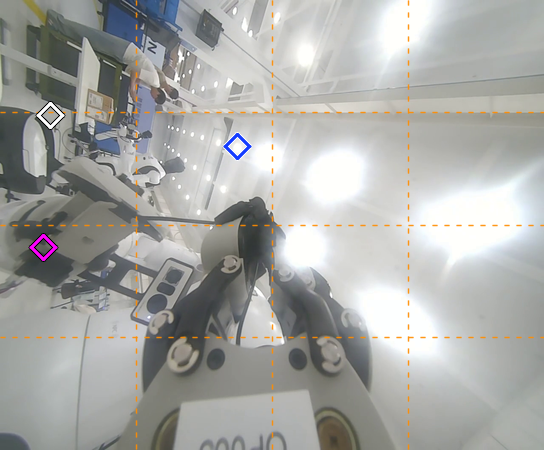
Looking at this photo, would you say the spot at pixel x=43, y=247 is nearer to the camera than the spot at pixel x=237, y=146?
yes
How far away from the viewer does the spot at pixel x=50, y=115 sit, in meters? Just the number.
2.03
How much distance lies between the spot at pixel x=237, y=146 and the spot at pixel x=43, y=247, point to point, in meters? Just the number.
5.14
